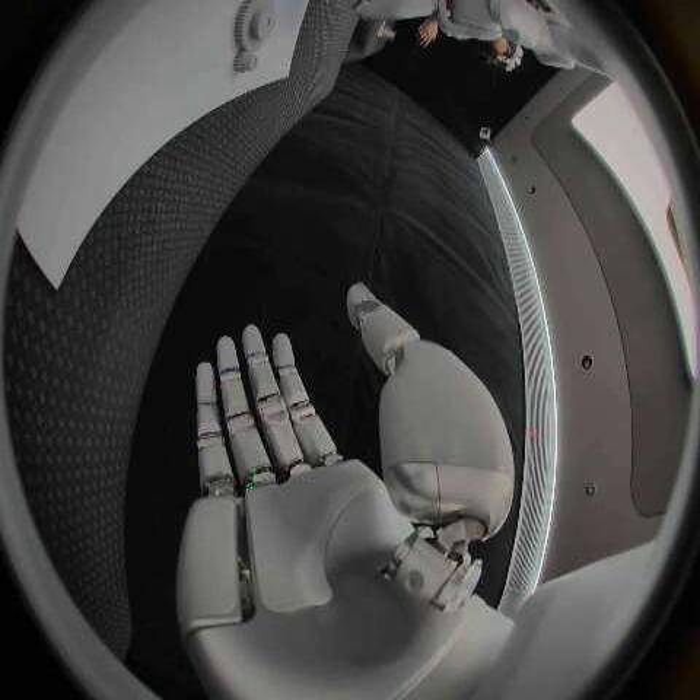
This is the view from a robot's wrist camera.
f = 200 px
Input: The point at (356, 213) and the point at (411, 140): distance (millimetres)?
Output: Approx. 989 mm
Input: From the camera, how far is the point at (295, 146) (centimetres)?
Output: Approx. 77.9 cm
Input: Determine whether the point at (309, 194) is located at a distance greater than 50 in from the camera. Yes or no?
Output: No
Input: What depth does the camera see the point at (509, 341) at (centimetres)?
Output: Approx. 107.0 cm
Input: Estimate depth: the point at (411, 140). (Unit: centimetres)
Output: Approx. 114.2 cm
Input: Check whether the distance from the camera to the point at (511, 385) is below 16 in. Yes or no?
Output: No
